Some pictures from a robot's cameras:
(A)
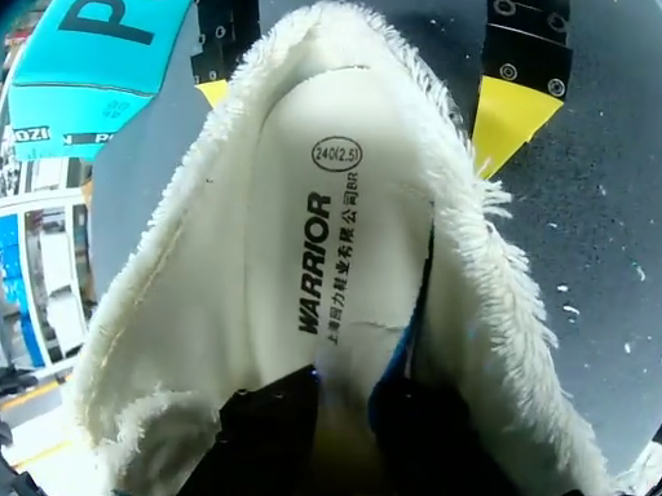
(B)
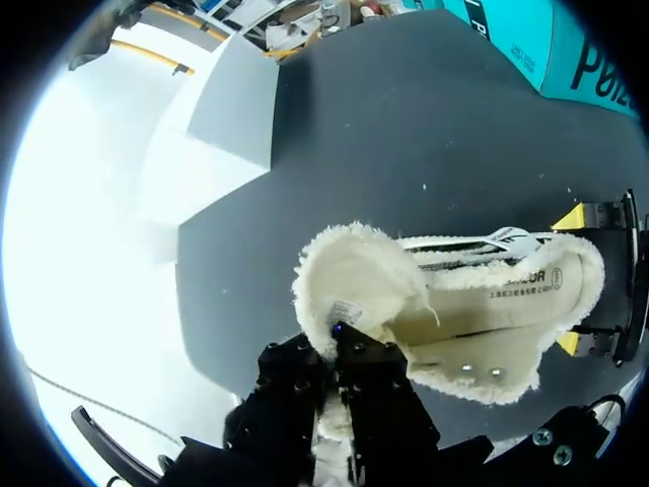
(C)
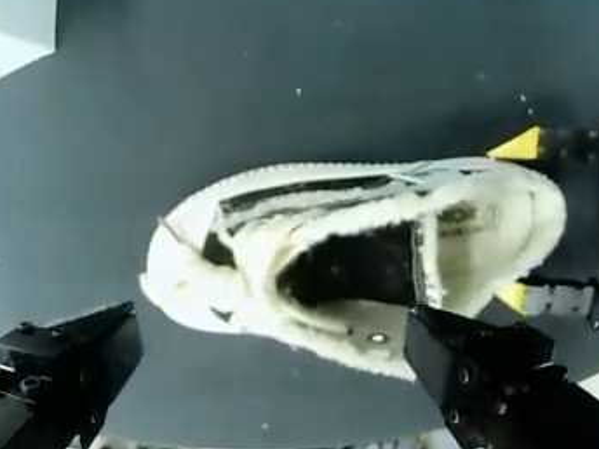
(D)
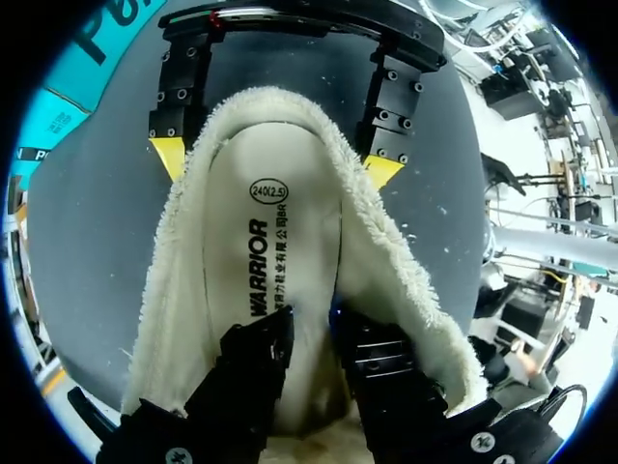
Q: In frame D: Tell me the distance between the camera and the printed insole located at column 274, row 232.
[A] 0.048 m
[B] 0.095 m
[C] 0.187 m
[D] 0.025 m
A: B
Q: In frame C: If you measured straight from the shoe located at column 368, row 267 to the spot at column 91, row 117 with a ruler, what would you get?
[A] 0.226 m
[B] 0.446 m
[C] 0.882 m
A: A
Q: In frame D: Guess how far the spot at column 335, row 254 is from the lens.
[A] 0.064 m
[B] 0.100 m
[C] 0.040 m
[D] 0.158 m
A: B
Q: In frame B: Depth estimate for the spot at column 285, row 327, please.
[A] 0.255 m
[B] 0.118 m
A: A
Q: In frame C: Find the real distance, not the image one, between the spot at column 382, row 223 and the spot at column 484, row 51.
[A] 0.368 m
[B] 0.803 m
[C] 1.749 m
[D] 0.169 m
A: D
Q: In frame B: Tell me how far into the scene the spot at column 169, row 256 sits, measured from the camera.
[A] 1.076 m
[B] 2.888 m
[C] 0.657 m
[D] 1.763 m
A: A
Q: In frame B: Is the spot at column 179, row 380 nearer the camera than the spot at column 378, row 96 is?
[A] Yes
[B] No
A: B
